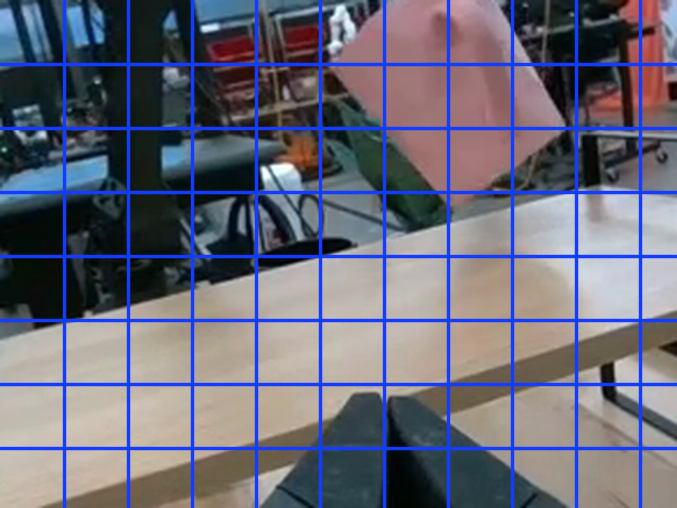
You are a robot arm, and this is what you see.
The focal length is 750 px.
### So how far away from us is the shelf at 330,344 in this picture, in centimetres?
31.5

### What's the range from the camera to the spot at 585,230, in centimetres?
41.0

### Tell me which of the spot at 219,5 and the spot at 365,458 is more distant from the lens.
spot at 219,5

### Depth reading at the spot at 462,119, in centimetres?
39.1

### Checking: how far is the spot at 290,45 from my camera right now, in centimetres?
343.4

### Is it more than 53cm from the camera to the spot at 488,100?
No

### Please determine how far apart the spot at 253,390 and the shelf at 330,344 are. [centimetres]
4.5

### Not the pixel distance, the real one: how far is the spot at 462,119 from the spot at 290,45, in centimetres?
317.5

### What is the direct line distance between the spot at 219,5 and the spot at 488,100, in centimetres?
327.9

